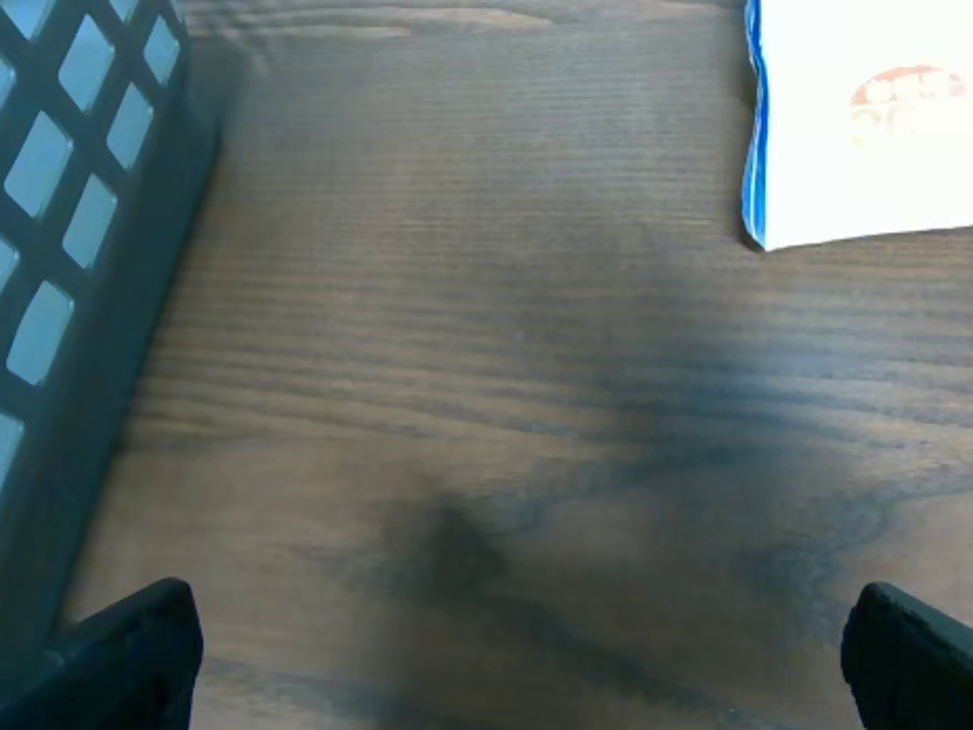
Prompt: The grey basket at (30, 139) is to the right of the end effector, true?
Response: no

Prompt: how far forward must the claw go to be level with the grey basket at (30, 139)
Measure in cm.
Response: 10.0 cm

